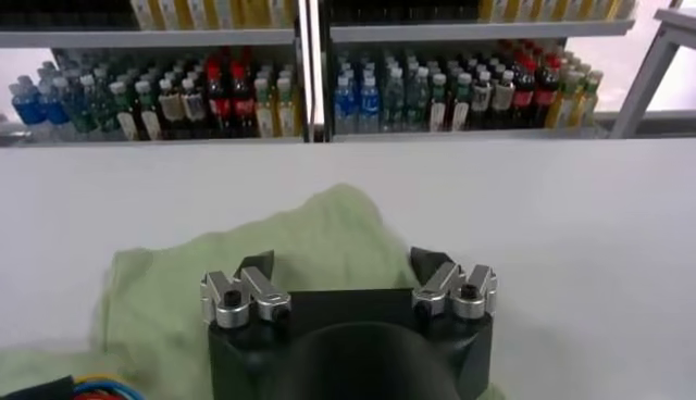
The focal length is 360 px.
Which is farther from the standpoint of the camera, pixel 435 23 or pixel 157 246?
pixel 435 23

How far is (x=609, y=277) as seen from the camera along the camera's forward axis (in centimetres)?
21.9

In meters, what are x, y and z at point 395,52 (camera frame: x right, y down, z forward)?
(0.151, -0.531, 1.263)

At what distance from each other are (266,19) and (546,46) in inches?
37.69

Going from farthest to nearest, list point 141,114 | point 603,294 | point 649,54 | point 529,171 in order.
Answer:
point 141,114
point 649,54
point 529,171
point 603,294

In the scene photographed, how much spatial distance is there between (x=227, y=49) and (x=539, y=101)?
104.6 cm

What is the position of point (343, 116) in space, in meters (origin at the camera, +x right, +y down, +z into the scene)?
(-0.029, -0.279, 1.152)

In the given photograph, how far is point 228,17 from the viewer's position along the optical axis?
992 millimetres

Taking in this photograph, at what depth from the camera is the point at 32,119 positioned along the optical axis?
110.7 centimetres

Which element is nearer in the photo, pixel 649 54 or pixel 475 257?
pixel 475 257

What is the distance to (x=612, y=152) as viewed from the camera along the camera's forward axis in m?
0.336

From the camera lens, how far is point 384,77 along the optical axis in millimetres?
1138

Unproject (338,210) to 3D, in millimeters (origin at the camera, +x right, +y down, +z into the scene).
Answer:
(-10, 4, 263)

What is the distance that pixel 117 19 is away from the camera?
3.246 ft

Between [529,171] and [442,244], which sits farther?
[529,171]

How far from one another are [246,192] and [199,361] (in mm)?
137

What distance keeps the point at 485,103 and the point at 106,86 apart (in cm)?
118.4

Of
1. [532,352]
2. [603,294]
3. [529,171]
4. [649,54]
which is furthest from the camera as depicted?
[649,54]

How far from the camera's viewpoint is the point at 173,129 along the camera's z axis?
3.814ft

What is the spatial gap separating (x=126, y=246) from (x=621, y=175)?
0.388 metres

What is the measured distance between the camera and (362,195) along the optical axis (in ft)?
0.909

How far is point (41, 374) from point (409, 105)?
111.5cm

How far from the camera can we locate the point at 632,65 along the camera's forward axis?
1.483m
